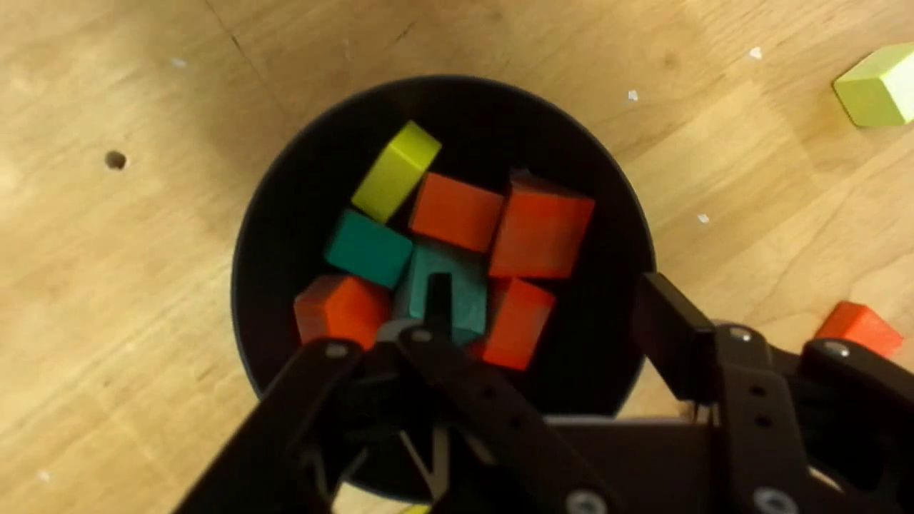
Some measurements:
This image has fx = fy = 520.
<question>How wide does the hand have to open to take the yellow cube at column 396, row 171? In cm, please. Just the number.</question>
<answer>2.0</answer>
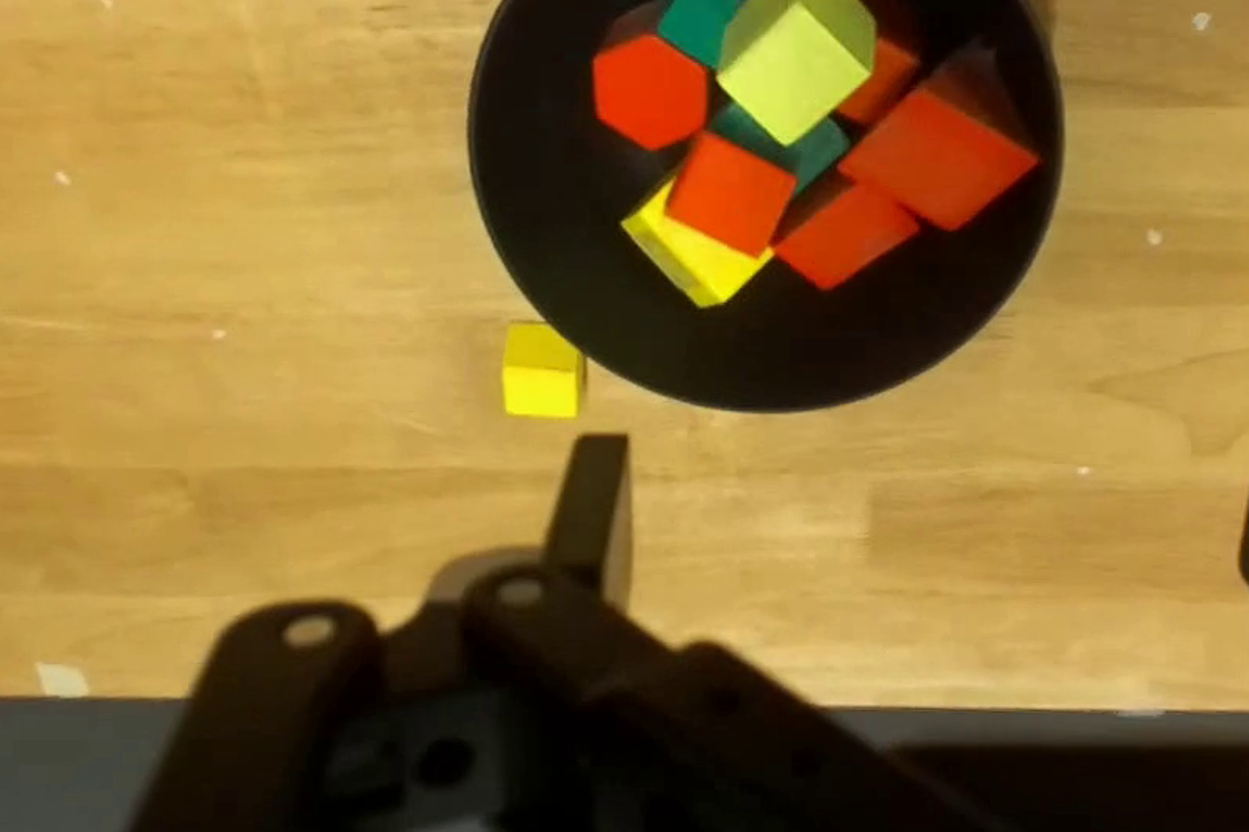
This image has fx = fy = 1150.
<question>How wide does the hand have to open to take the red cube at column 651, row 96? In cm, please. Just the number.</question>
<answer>3.5</answer>
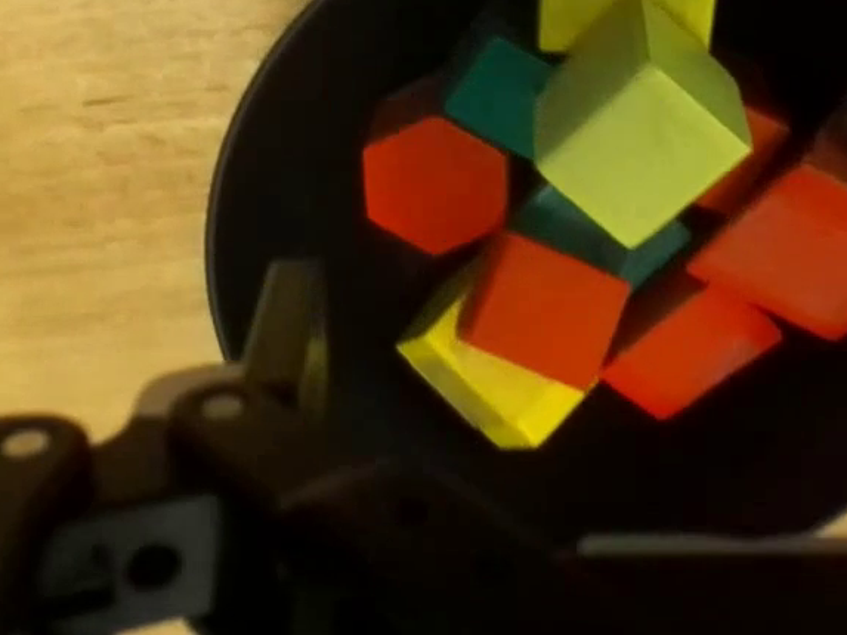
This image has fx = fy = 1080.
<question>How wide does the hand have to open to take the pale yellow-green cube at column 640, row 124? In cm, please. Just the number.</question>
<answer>4.3</answer>
